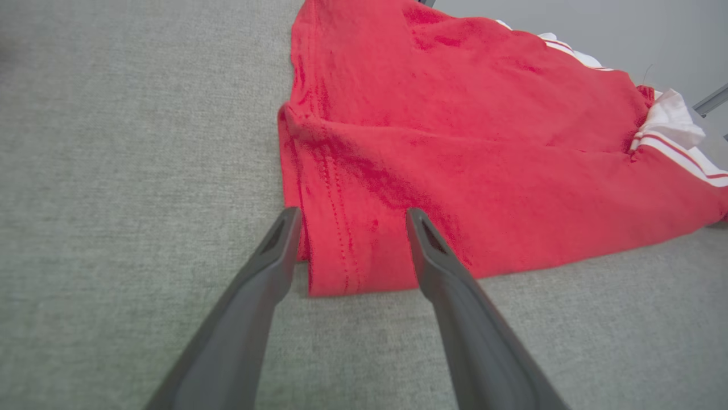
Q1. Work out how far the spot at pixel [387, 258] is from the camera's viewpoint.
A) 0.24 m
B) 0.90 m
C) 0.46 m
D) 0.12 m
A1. D) 0.12 m

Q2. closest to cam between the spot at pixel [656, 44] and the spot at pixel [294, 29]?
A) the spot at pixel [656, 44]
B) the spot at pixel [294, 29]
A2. B) the spot at pixel [294, 29]

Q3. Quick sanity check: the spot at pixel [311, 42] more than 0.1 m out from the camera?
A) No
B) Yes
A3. B) Yes

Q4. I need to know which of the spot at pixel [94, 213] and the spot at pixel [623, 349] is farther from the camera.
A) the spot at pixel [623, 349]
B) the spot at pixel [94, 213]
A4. A) the spot at pixel [623, 349]

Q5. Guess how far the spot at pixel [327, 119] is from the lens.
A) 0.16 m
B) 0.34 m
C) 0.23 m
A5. A) 0.16 m

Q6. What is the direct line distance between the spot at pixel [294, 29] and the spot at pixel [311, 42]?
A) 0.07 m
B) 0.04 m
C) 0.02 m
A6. C) 0.02 m

